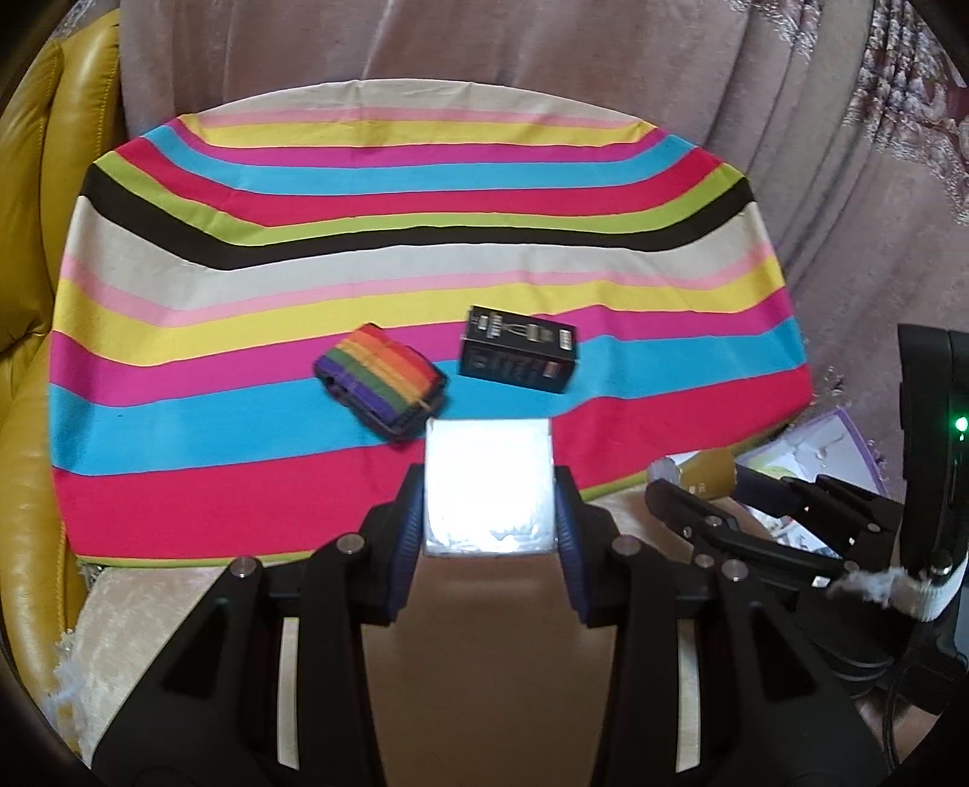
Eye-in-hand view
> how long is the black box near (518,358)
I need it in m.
Approximately 0.080 m
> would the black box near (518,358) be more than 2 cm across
Yes
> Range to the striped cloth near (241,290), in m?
Approximately 0.302 m
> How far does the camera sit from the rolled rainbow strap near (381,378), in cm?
Approximately 22.6 cm
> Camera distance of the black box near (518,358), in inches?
Approximately 10.2 in
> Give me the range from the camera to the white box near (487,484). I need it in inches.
Approximately 4.2 in
